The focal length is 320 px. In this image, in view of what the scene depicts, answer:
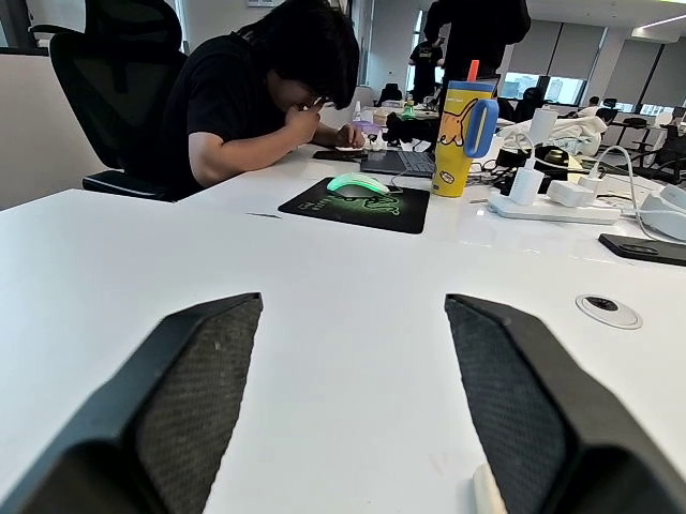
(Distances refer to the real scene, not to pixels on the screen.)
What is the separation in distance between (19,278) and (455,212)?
0.60 m

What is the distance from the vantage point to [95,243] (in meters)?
0.37

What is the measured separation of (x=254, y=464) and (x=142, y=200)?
476mm

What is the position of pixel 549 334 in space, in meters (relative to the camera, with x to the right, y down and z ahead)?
(0.041, 0.011, 0.067)

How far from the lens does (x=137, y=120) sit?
0.97 m

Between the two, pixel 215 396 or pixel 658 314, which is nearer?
pixel 215 396

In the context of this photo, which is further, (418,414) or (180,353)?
(418,414)

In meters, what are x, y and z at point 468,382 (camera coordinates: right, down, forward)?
(0.031, 0.026, 0.084)

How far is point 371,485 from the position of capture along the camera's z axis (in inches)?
6.66

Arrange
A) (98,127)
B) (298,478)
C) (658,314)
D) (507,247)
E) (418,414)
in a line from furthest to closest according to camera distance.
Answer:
(98,127), (507,247), (658,314), (418,414), (298,478)

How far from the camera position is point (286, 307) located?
0.30m

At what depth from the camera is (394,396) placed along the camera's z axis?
0.22 metres

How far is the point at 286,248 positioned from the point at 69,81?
0.92 m

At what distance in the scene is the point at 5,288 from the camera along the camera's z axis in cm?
28.3

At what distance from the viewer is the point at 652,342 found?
295mm

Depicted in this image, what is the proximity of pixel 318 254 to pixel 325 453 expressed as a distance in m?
0.26

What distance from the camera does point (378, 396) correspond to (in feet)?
0.72

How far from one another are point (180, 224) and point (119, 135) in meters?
0.74

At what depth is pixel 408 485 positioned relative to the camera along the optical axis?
0.17 metres

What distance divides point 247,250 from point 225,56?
0.62 metres

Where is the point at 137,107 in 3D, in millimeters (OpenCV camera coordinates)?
(-636, -522, 974)

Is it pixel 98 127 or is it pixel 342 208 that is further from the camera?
pixel 98 127

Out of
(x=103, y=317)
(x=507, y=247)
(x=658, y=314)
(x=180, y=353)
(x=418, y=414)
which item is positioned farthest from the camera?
(x=507, y=247)
